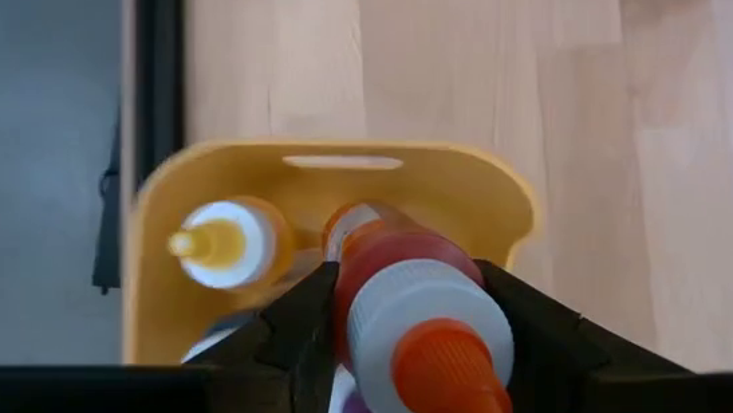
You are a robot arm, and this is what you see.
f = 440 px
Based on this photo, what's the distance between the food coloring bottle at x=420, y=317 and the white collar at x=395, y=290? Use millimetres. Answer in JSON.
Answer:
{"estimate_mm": 6}
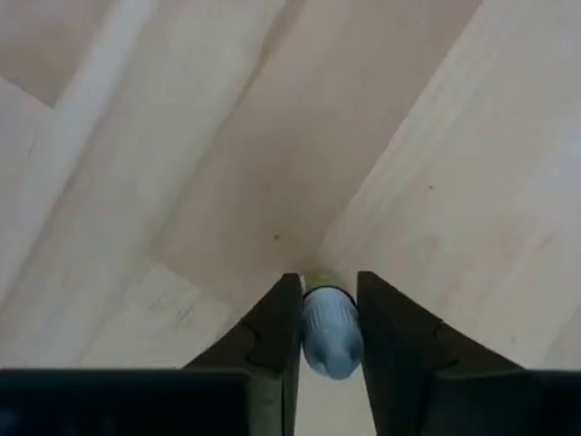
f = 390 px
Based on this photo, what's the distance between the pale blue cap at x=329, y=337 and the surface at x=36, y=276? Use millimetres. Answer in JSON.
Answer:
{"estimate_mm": 102}
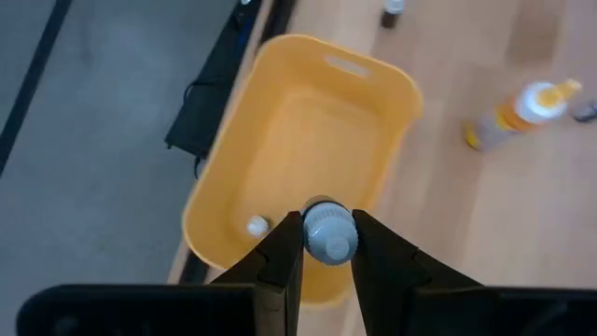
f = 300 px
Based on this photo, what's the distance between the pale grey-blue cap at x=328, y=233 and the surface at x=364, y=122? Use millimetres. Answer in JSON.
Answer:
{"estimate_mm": 248}
